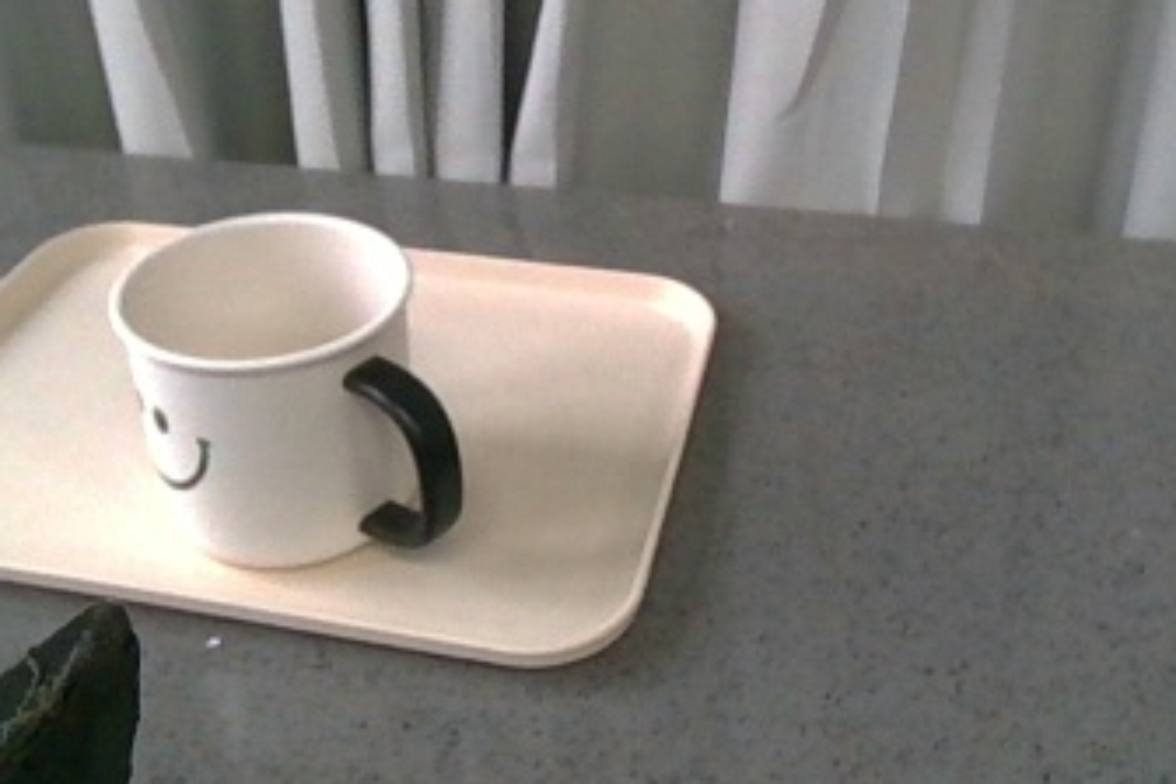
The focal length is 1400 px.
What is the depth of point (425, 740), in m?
0.40
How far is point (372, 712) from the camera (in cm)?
40.9
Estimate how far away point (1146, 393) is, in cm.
54.8
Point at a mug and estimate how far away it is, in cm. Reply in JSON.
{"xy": [295, 428], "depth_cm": 41.7}
